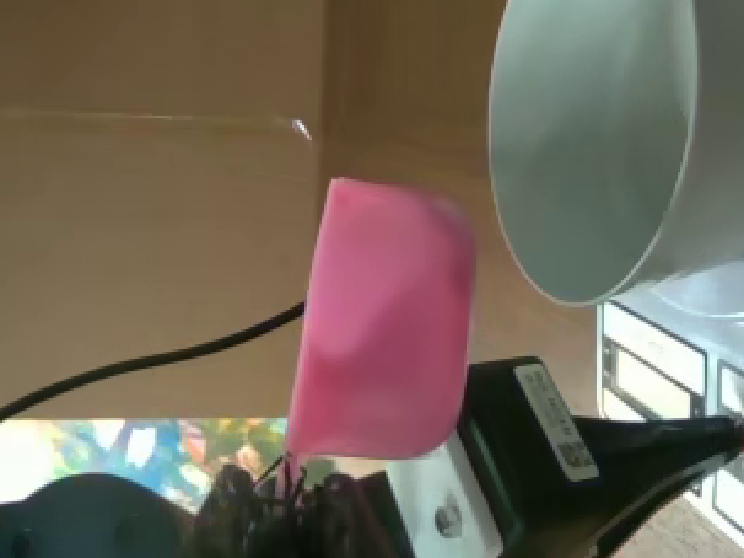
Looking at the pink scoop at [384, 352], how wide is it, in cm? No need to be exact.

It measures about 2 centimeters.

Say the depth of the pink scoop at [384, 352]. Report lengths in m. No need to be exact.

Around 0.10 meters.

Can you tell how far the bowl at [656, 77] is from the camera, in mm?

266 millimeters from the camera.

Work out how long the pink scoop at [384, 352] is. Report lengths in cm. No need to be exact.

It's about 4 centimeters long.

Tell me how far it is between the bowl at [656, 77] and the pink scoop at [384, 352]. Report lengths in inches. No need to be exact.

Just about 8 inches.

